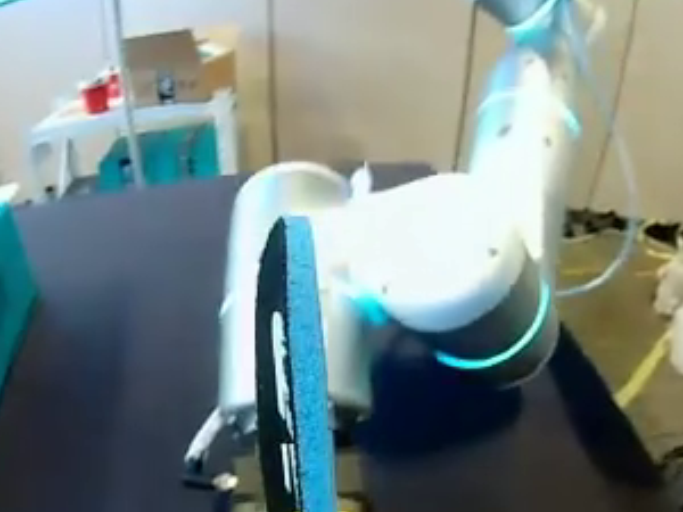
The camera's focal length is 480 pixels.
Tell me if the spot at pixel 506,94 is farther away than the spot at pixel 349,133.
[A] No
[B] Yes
[A] No
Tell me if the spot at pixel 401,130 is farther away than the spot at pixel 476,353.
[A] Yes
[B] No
[A] Yes
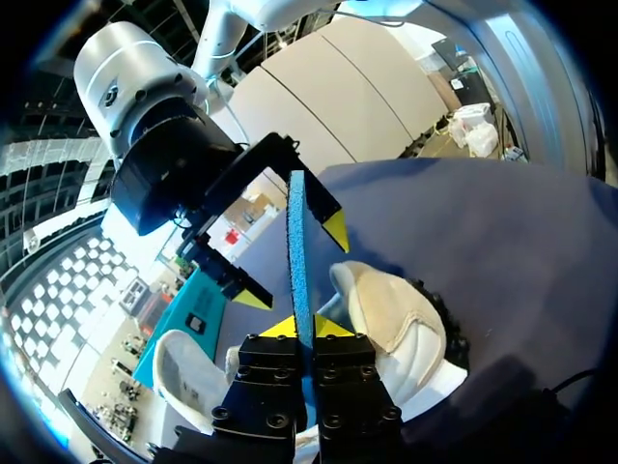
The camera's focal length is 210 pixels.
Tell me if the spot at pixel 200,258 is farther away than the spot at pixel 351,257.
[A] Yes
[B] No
[B] No
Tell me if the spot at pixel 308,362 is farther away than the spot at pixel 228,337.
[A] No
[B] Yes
[A] No
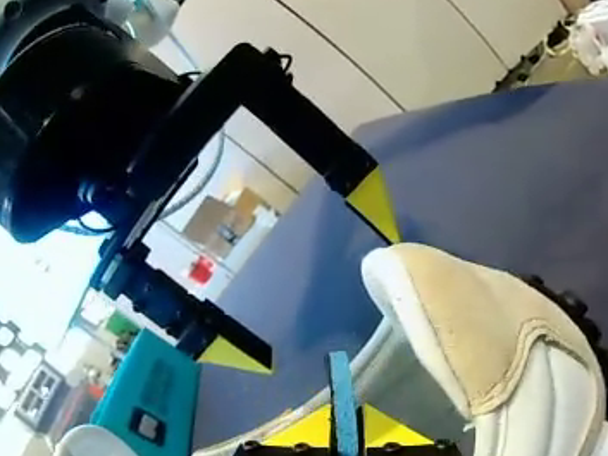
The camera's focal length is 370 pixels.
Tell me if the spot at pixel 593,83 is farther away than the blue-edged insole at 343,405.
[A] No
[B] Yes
[B] Yes
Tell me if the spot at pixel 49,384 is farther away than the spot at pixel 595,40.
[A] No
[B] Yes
[B] Yes
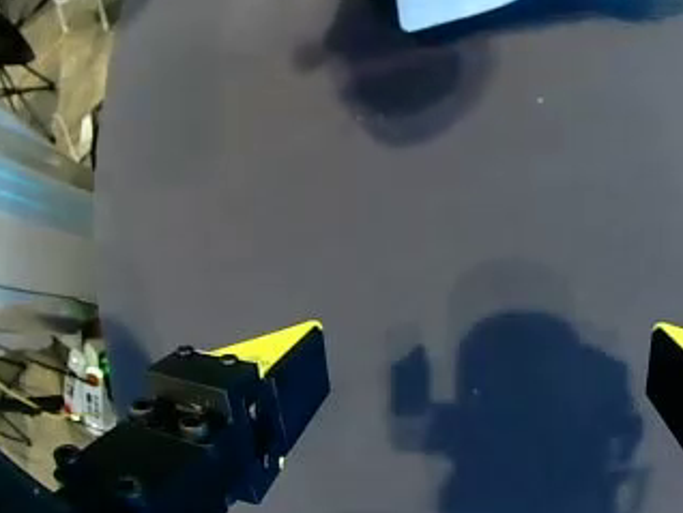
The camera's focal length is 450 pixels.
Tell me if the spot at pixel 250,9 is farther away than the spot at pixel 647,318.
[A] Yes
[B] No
[A] Yes
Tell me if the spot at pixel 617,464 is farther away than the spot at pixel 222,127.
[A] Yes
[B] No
[B] No
